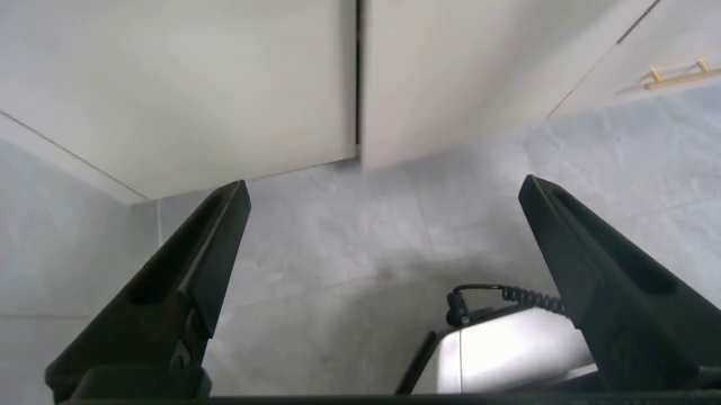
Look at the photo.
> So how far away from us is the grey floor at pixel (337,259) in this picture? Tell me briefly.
About 74.3 cm.
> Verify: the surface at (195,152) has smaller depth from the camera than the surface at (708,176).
Yes
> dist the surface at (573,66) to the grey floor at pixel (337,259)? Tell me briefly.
Approximately 53.3 cm.
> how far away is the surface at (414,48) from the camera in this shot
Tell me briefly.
About 44.3 cm.
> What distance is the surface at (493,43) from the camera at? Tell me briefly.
47.3 cm from the camera.
